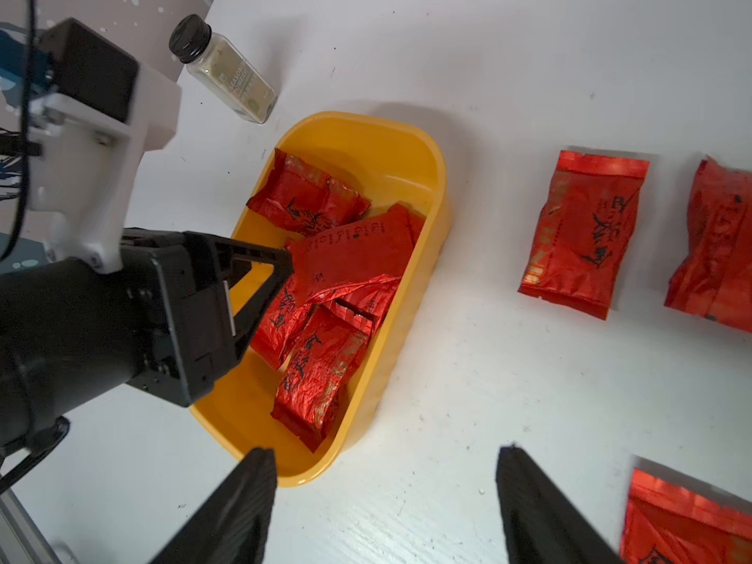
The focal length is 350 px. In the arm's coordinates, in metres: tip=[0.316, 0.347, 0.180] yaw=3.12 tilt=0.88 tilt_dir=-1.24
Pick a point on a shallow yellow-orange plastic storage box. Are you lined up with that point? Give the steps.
Shallow yellow-orange plastic storage box: pixel (376, 154)
Going straight down, the gripper lands at: (479, 427)
Gap right in the image ≈ -0.064 m
Gap up in the image ≈ 0.199 m
Image right, in the arm's axes = (cos(yaw), sin(yaw)) = (cos(3.12), sin(3.12)) = (-1.000, 0.022)
Image up, in the arm's axes = (-sin(yaw), cos(yaw)) = (-0.022, -1.000)
Move = gap right × image right + gap up × image up = -0.064 × (-1.000, 0.022) + 0.199 × (-0.022, -1.000) = (0.060, -0.200) m
New position = tip + move = (0.316, 0.347) + (0.060, -0.200) = (0.376, 0.147) m
Length of the move = √(0.060² + (-0.200)²) = 0.209 m
Lined up (within 0.02 m)? 0.209 ≥ 0.02, so no
